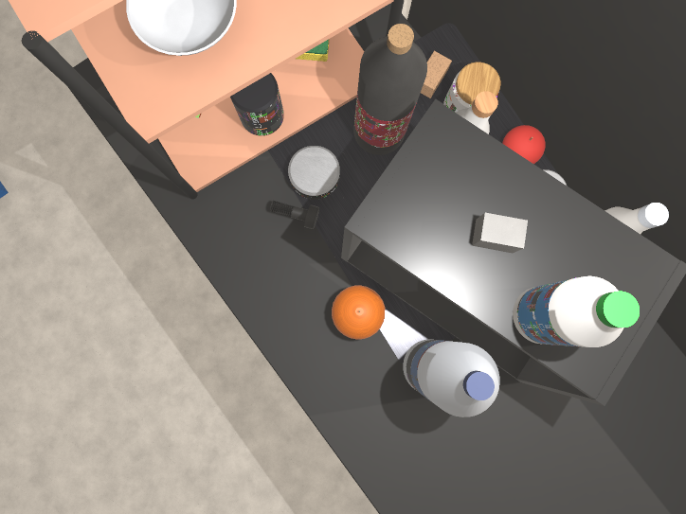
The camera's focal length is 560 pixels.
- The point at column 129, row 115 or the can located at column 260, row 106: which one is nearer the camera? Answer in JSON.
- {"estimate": "point at column 129, row 115"}
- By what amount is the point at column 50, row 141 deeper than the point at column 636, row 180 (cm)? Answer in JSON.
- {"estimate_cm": 40.7}
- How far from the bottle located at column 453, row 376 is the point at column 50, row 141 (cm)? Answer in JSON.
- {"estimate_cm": 159.3}
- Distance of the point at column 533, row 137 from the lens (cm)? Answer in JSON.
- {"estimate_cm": 89.1}
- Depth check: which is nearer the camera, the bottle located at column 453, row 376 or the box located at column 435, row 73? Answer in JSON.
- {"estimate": "bottle"}
